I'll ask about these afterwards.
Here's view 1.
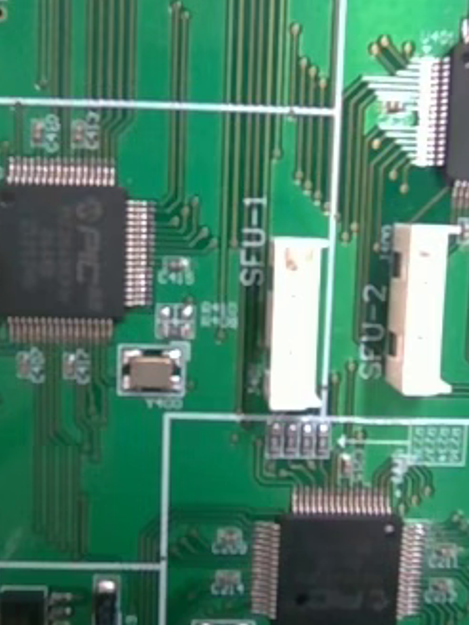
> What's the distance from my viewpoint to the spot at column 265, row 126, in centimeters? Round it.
6 centimetres
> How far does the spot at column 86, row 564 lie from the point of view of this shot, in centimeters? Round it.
6 centimetres
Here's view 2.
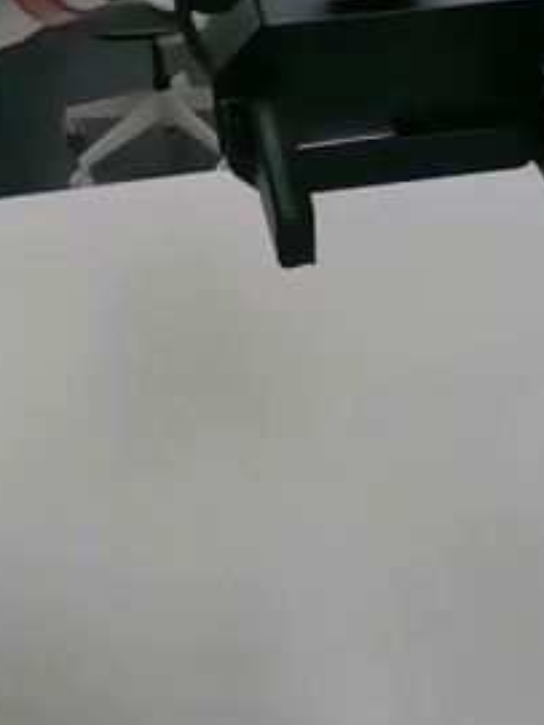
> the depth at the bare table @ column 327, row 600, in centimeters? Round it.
64 centimetres
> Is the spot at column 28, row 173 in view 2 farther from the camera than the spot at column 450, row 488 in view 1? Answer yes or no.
Yes
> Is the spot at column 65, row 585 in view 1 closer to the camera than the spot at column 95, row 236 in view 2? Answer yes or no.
Yes
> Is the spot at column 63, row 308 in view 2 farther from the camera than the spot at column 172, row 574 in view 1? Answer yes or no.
Yes
